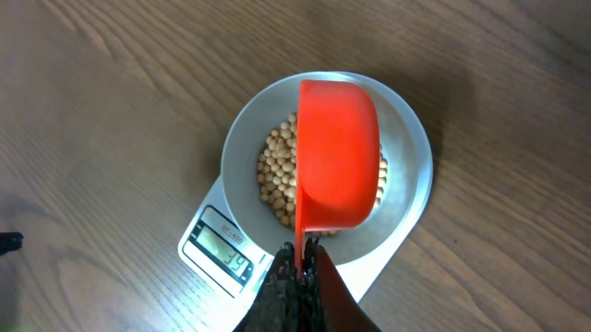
Q: farther from camera: the spot at column 559, row 117 or the spot at column 158, row 116?
A) the spot at column 158, row 116
B) the spot at column 559, row 117
A: A)
Q: Of the spot at column 169, row 190 and the spot at column 511, row 283, which has the smaller depth?
A) the spot at column 511, row 283
B) the spot at column 169, row 190
A: A)
Q: Estimate the distance between the camera and the spot at column 426, row 29.
A) 0.25 meters
B) 0.13 meters
A: A)
Q: How much distance separates the camera from the spot at column 390, row 146?
A) 0.03 meters
B) 0.11 meters
C) 0.06 meters
D) 0.19 meters
A: D)
Q: Taking depth into account, what's the distance between the spot at column 426, row 29 and the spot at column 158, row 116?
A) 0.15 meters
B) 0.26 meters
A: B)
Q: Tell me the distance between the camera and the spot at column 423, row 115.
A) 0.25 meters
B) 0.07 meters
C) 0.13 meters
A: A)
Q: What is the true 3D distance from the spot at column 511, row 283 to the spot at column 169, row 190?
A) 0.72 meters
B) 1.12 meters
C) 0.47 meters
D) 0.30 meters
A: D)
